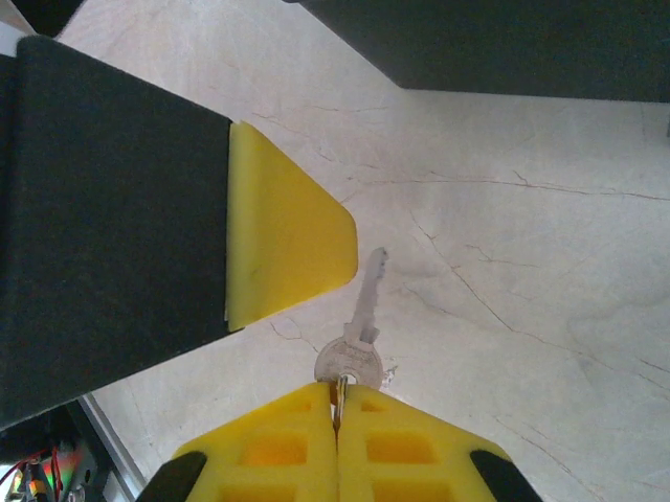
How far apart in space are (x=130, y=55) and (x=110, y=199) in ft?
1.095

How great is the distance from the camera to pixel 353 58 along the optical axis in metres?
0.193

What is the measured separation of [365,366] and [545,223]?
84 mm

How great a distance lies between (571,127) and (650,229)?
4.1 cm

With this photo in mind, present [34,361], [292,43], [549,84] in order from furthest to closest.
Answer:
1. [292,43]
2. [549,84]
3. [34,361]

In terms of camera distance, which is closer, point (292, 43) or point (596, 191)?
point (596, 191)

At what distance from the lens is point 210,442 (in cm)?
6.7

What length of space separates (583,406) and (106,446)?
1.059 ft

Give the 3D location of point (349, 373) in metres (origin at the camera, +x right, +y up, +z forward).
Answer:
(0.005, -0.029, 0.098)

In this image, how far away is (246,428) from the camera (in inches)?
2.80

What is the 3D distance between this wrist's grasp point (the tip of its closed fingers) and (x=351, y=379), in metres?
0.008

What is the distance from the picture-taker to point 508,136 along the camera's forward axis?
0.486 feet

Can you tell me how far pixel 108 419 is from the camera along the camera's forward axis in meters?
0.309

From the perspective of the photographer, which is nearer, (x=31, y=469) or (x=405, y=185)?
(x=405, y=185)

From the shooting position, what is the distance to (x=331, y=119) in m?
0.199

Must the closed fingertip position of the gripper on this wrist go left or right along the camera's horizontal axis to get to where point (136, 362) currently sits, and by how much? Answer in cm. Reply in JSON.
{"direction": "left", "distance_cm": 3.0}

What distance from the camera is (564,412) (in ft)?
0.431

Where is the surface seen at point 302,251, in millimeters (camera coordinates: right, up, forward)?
(-5, 0, 75)

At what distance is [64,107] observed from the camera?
0.198 feet

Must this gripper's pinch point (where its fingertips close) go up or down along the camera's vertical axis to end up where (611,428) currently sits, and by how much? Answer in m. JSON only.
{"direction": "down", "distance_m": 0.018}

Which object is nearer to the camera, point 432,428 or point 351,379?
point 432,428

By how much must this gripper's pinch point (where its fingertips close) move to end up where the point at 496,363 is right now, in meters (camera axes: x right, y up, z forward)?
(0.058, -0.004, 0.052)

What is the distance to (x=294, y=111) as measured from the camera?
0.213m

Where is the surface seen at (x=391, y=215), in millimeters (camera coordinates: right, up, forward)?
(26, 15, 175)

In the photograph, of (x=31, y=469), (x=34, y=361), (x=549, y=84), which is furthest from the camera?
(x=31, y=469)

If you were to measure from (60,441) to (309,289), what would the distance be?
36.8cm

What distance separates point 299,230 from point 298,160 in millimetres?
141
